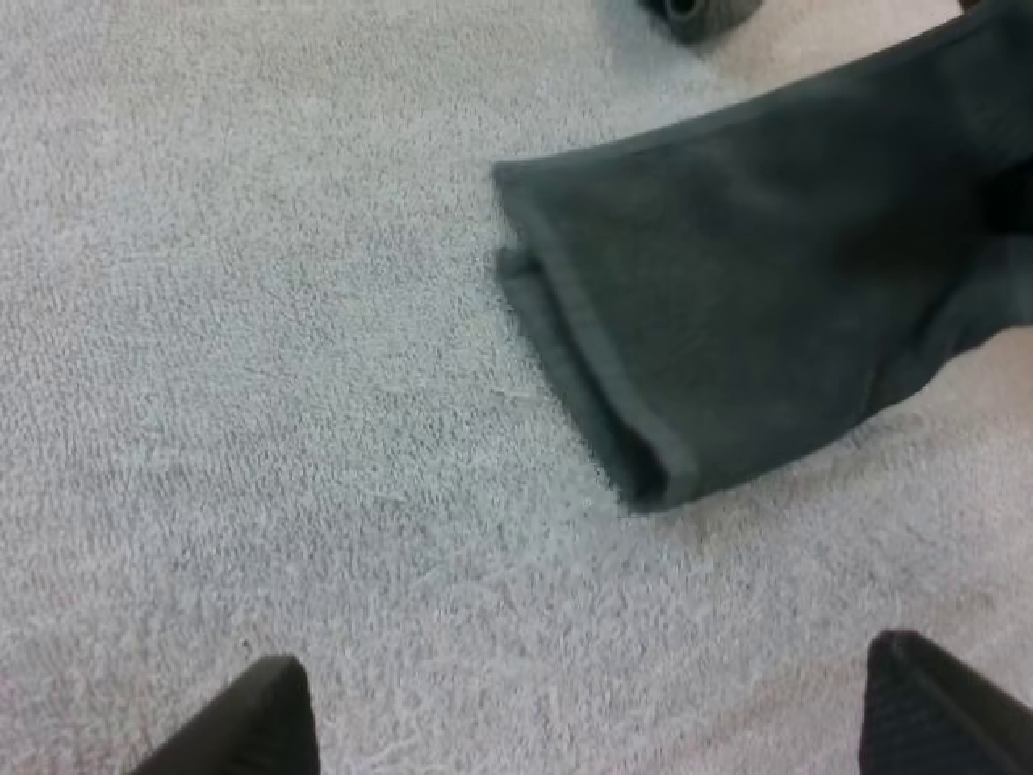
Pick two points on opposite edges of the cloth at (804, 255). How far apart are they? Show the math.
Physical size ≈ 15.7 cm
Edges: (752, 100), (860, 422)
Size in pixels = √((860 - 752)² + (422 - 100)²) = 340 px
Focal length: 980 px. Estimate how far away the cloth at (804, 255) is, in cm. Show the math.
Distance from the camera = focal length · physical size / size in pixels = 980 · 15.7 / 340 = 45.3 cm
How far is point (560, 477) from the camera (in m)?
0.34
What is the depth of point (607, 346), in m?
0.38
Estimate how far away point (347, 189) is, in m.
0.34
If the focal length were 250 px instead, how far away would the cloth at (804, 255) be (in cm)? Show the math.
Distance from the camera = focal length · physical size / size in pixels = 250 · 15.7 / 340 = 11.5 cm
